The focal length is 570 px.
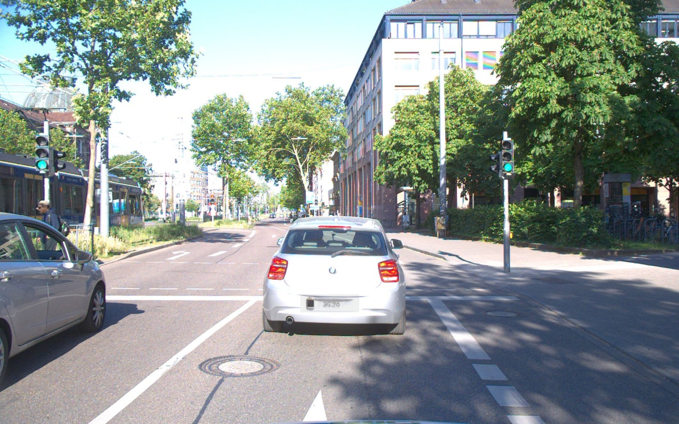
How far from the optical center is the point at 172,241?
2608 centimetres

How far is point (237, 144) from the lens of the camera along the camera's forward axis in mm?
60683

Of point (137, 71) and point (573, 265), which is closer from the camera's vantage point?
point (573, 265)

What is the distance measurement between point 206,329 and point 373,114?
196 ft

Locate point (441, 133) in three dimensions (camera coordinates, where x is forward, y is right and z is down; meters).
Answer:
(33.59, 5.68, -4.22)

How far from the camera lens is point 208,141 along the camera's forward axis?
58.6 metres

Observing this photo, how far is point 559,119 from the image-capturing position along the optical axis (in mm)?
20819

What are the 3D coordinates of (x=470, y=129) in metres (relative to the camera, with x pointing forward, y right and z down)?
(36.31, 7.99, -4.77)

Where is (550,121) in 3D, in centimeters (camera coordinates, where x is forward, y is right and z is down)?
(2196, 788, -318)

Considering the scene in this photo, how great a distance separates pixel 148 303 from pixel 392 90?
5118 centimetres

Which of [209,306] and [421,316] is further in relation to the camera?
[209,306]

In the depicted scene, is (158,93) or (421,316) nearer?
(421,316)

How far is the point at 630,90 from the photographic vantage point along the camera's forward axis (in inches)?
847

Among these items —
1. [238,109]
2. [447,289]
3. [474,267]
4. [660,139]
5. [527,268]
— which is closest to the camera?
[447,289]

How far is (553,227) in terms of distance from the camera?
899 inches

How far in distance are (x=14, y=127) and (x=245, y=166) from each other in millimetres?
26355

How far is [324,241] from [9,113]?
6833 centimetres

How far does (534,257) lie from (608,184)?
9273 mm

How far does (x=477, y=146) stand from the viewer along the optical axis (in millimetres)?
35714

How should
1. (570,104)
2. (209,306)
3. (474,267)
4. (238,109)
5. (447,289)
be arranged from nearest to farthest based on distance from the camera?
(209,306)
(447,289)
(474,267)
(570,104)
(238,109)

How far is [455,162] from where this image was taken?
3613cm

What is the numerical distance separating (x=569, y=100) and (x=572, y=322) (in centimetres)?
1600

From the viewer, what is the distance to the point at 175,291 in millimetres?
10740
